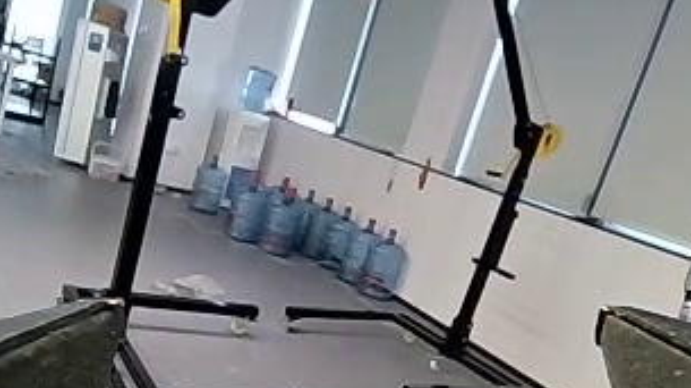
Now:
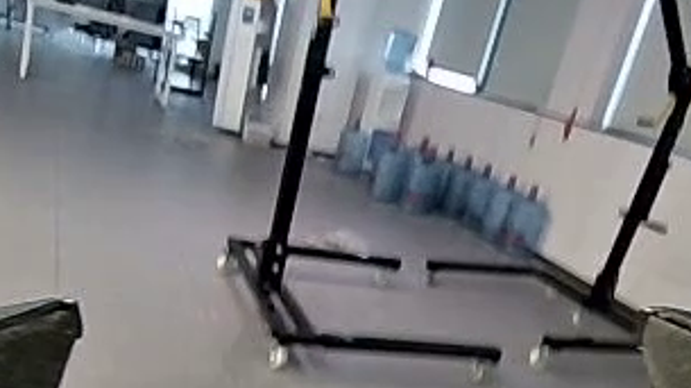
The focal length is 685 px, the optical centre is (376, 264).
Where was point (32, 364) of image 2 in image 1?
on the gripper
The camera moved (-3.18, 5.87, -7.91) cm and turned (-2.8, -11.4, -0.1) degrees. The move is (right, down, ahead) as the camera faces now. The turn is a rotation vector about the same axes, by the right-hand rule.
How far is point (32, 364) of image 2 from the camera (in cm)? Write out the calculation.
Match in image 1: it moves with the camera, so can't triangulate
Depth ≈ 8.8 cm
